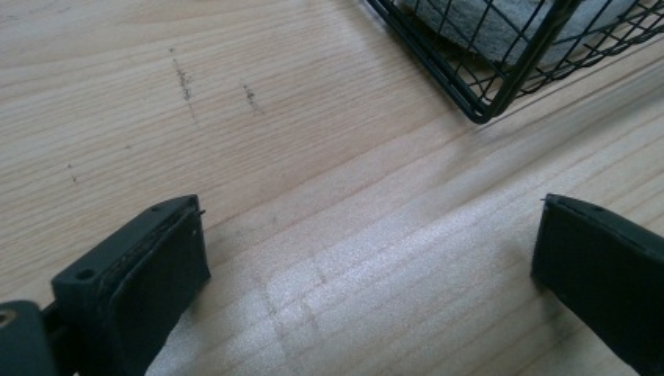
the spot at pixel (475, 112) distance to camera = 11.8 cm.
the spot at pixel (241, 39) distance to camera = 14.4 cm.
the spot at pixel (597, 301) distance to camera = 7.0 cm.
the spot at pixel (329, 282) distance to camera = 9.8 cm.
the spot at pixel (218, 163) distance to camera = 11.7 cm.
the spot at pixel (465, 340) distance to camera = 9.1 cm.
